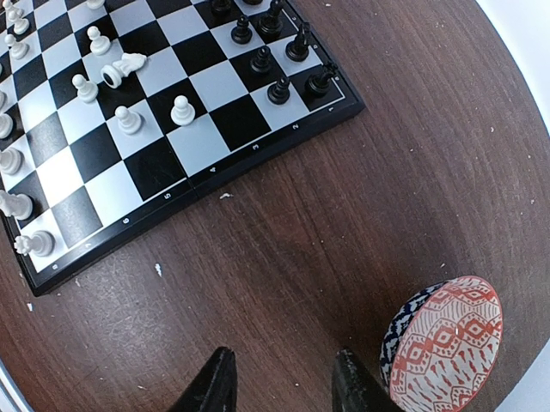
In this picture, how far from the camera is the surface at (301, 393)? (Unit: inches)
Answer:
7.7 inches
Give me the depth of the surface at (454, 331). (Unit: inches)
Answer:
8.2 inches
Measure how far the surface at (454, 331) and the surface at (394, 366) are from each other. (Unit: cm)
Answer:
10.1 centimetres
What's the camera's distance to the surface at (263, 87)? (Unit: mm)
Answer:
193 millimetres
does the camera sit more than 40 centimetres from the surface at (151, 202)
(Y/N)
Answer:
N
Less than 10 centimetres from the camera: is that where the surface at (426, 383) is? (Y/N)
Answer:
N
